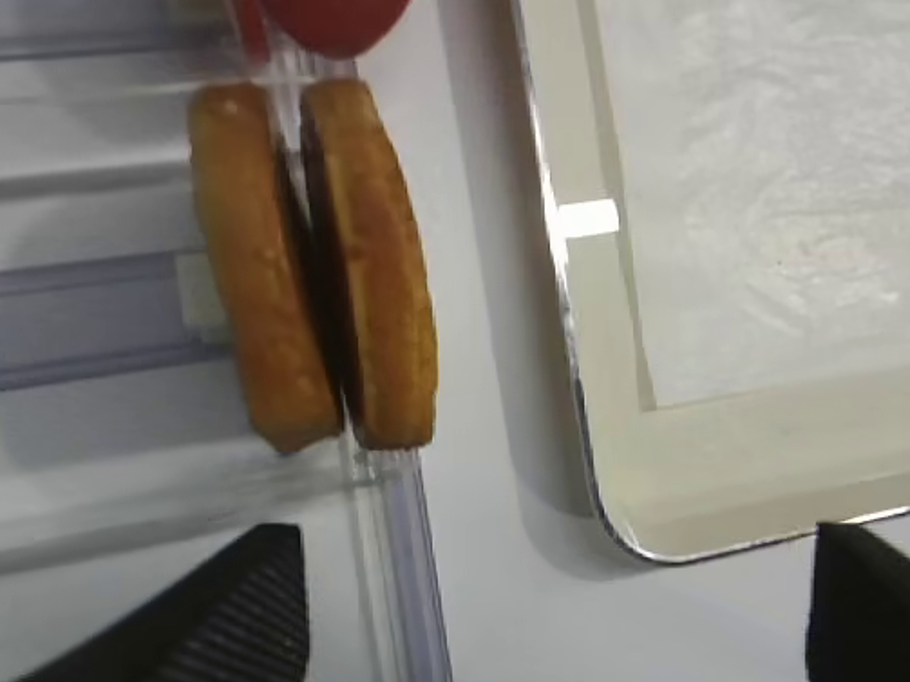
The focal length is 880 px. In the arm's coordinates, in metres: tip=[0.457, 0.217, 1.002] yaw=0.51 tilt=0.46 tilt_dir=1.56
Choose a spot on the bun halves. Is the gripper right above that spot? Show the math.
Bun halves: at (391, 279)
Spot straight below the gripper: (423, 477)
Error right in the image ≈ -0.017 m
Error up in the image ≈ 0.053 m
Image right, in the arm's axes = (cos(yaw), sin(yaw)) = (cos(0.51), sin(0.51)) = (0.873, 0.488)
Image up, in the arm's axes = (-sin(yaw), cos(yaw)) = (-0.488, 0.873)
Move = error right * image right + error up * image up = -0.017 * (0.873, 0.488) + 0.053 * (-0.488, 0.873) = (-0.041, 0.038) m
Target = tip + move = (0.457, 0.217) + (-0.041, 0.038) = (0.416, 0.255) m
Length of the move = sqrt((-0.041)^2 + 0.038^2) = 0.056 m
Lined up (within 0.02 m)? 0.056 >= 0.02, so no
